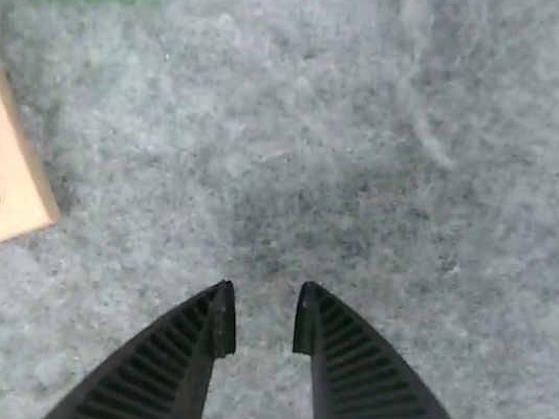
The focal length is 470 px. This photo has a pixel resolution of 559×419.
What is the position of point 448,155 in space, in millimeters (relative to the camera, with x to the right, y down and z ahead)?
(48, -15, 140)

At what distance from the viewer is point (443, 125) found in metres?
0.14

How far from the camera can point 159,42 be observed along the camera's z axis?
133 mm

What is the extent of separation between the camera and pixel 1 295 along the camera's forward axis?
13.7cm

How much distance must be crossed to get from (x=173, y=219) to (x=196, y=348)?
0.155 feet

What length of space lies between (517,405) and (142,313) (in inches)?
4.61

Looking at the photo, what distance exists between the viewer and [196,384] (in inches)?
3.94

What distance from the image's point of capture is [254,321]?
0.14 meters

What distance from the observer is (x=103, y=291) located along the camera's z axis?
0.454ft

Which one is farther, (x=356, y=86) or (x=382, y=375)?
(x=356, y=86)

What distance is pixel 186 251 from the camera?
0.455ft

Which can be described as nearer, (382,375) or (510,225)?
(382,375)

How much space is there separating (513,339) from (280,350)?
7.0cm

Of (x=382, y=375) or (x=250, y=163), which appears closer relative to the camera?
(x=382, y=375)

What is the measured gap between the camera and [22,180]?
12.9 cm

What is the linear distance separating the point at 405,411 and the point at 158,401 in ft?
0.14

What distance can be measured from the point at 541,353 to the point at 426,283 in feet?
0.14

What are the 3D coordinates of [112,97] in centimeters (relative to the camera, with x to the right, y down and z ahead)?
(-4.7, -3.2, 13.4)

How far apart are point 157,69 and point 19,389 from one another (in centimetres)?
10.4

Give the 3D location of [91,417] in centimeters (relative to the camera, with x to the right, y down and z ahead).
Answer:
(-3.2, 3.6, 8.0)

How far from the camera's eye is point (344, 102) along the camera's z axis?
0.450 feet
